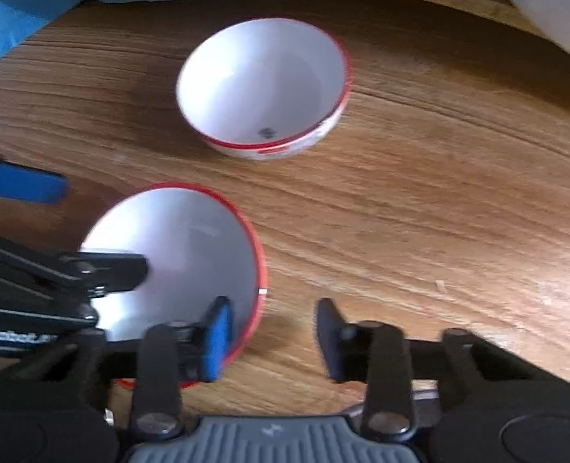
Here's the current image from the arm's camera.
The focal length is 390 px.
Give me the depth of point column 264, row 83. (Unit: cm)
Its depth is about 21.5 centimetres.

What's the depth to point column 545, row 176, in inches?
Point column 545, row 176 sits about 7.5 inches away.

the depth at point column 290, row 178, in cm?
I'd estimate 20.7 centimetres.

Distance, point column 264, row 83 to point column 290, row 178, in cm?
Close to 5.9 centimetres.

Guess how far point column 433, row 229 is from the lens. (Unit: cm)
18.9 centimetres, roughly.

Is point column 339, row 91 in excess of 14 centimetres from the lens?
yes

